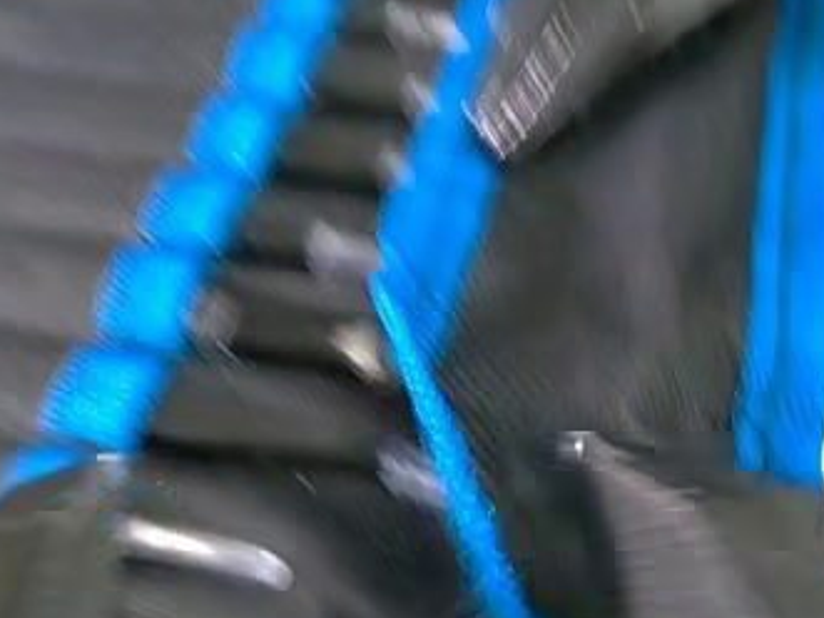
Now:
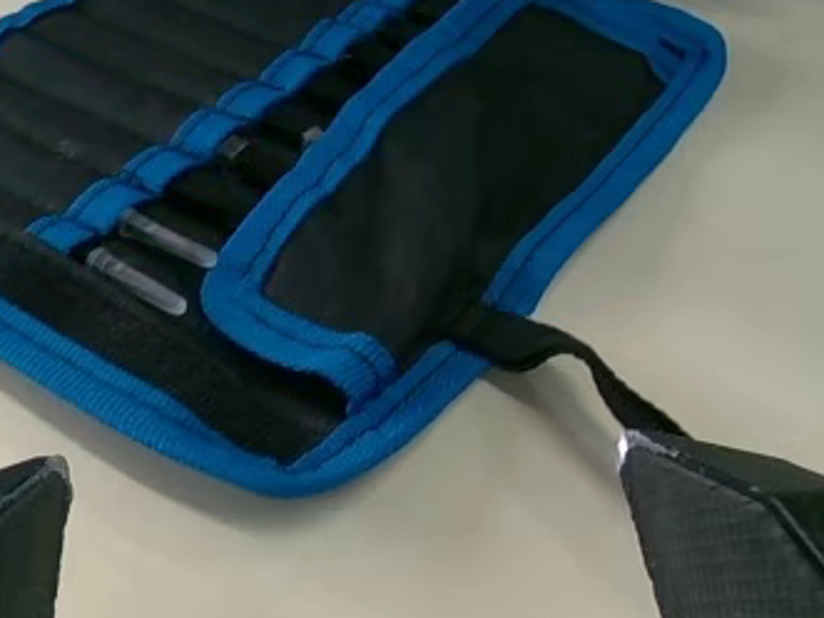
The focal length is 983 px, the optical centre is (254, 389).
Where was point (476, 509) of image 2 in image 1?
out of view
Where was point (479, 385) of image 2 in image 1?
hidden
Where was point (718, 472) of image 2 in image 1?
on the gripper
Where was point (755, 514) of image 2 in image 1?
on the gripper
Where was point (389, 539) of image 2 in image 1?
out of view
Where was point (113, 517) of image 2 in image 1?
out of view
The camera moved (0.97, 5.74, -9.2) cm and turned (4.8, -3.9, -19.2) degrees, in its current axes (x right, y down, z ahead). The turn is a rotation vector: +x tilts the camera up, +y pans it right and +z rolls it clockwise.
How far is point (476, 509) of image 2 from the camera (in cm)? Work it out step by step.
Match in image 1: out of view, so can't triangulate
Depth by eye ≈ 17.8 cm
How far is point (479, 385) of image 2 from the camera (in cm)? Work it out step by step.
Match in image 1: hidden, so can't triangulate
Depth by eye ≈ 19.8 cm
